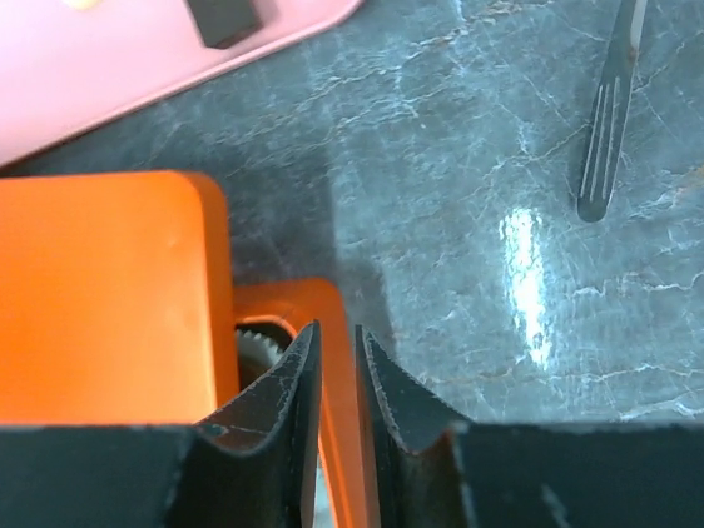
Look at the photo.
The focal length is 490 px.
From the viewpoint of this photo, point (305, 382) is 4.3 in away.
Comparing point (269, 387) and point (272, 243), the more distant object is point (272, 243).
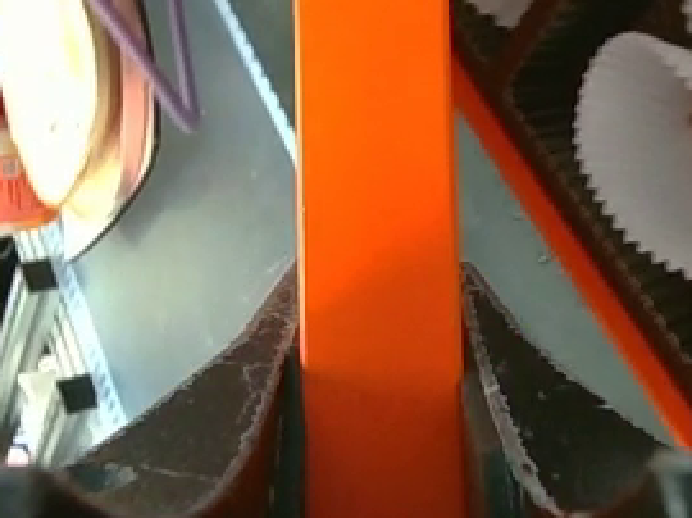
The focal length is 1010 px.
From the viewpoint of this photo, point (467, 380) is 4.1 in away.
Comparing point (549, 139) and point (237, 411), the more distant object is point (549, 139).
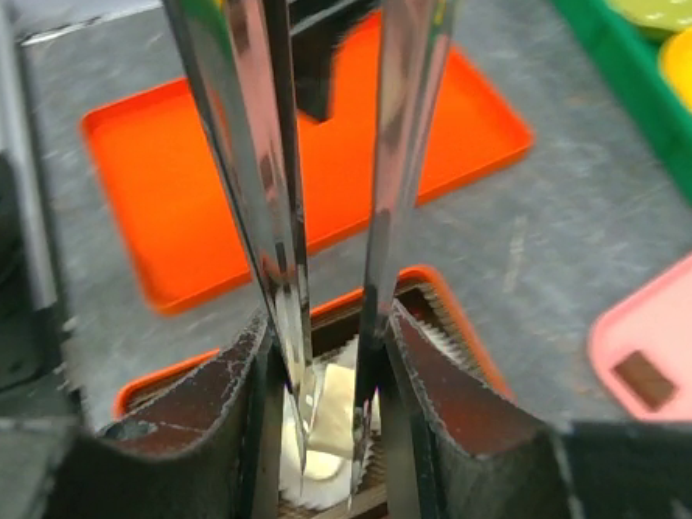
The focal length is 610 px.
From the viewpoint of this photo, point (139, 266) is 17.2 in away.
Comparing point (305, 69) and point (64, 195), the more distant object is point (64, 195).
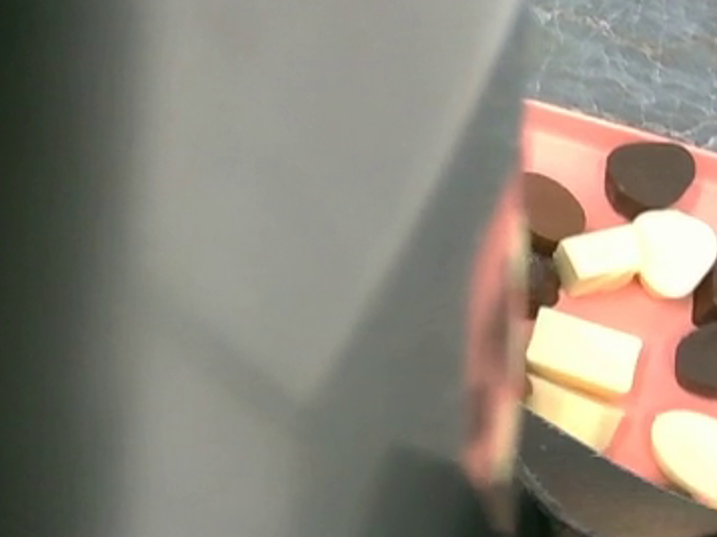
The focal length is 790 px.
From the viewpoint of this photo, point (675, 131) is 13.1 in away.
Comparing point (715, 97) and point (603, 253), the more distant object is point (715, 97).
